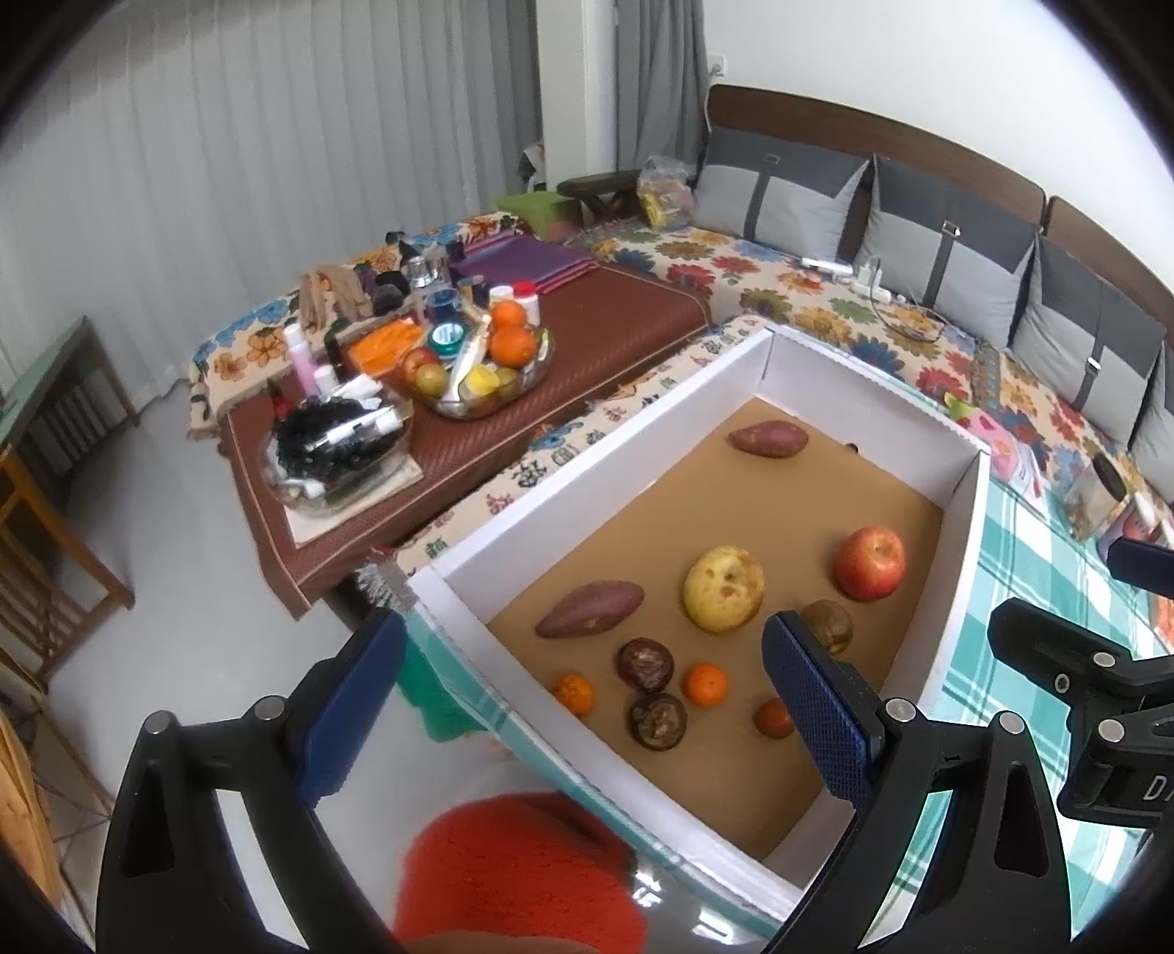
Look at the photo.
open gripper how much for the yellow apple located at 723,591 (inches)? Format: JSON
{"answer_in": 2.6}

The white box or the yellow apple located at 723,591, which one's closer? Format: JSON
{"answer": "yellow apple"}

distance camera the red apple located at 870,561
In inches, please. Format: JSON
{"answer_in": 12.8}

